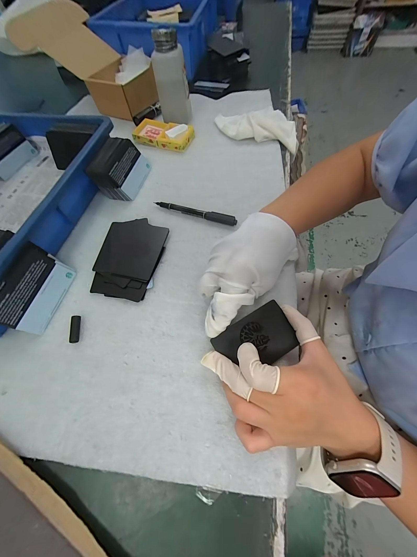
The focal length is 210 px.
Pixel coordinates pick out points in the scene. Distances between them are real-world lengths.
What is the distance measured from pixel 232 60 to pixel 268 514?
0.749m

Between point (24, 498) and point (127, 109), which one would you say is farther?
point (127, 109)

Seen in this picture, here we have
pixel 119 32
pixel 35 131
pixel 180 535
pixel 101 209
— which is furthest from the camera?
pixel 119 32

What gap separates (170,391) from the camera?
0.215m

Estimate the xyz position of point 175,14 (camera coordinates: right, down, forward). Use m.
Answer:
(-0.090, -0.709, 0.563)

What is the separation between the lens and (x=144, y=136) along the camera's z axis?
40.7cm

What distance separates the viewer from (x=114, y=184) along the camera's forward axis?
316 millimetres

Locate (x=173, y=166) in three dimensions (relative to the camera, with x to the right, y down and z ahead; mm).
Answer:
(-61, -197, 369)

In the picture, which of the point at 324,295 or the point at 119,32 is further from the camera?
the point at 119,32

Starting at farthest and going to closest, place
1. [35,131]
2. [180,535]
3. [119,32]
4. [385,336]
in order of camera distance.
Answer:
[119,32] > [35,131] > [385,336] > [180,535]

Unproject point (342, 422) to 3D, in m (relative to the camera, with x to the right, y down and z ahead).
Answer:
(0.109, 0.118, 0.171)

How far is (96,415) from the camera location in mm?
209

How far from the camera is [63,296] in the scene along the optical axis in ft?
0.889

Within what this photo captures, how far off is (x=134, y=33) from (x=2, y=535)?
75.9 centimetres

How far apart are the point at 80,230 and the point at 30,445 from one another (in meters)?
0.264

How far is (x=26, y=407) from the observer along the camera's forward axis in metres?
0.216

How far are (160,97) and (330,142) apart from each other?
1953mm

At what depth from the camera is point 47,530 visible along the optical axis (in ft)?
0.560

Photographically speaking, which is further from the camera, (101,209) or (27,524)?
(101,209)

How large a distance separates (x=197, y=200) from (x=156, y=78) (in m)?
0.235

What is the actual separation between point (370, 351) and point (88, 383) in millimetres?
311

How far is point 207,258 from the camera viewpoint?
285mm

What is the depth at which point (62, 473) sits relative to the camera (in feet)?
0.624
